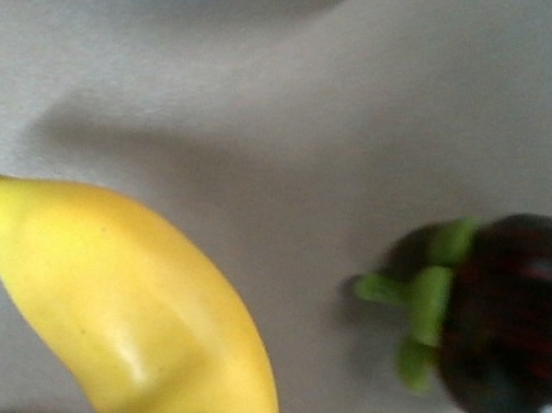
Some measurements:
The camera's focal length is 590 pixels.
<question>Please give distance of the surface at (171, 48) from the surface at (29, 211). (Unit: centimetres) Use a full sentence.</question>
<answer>The segment joining the surface at (171, 48) and the surface at (29, 211) has a length of 7.5 cm.</answer>
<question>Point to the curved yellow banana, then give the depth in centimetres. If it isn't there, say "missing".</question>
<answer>(148, 354), 11.1 cm</answer>
